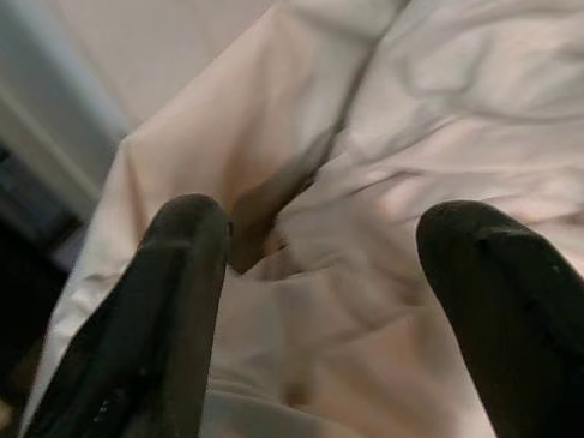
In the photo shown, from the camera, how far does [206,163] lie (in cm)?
25.2

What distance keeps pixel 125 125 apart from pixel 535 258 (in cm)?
20.1

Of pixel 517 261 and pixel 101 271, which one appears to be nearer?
pixel 517 261

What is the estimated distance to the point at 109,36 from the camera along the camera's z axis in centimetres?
20.9

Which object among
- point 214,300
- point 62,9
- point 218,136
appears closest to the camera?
point 214,300

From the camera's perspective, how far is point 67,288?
19.9 cm

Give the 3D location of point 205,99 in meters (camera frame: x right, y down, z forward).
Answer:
(-0.044, -0.060, 0.238)

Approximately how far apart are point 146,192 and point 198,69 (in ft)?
0.232

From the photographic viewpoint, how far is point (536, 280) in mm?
68

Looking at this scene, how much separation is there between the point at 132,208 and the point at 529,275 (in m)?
0.190

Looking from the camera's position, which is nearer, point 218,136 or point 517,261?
point 517,261

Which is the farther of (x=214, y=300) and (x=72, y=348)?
(x=214, y=300)

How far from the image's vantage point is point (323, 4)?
27.9cm

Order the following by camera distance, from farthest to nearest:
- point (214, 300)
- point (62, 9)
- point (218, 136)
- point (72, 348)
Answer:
point (218, 136), point (62, 9), point (214, 300), point (72, 348)

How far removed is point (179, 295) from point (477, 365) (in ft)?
0.166

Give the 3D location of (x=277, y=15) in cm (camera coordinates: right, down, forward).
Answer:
(-0.8, -11.5, 26.3)

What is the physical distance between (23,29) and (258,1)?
12.1 centimetres

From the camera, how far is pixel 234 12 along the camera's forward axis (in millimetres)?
248

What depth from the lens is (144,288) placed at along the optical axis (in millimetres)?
69

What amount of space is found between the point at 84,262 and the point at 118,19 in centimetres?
10.7

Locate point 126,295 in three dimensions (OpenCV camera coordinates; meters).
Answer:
(-0.023, 0.011, 0.069)

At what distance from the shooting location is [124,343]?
0.061 m

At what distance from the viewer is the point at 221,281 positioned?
0.099 meters
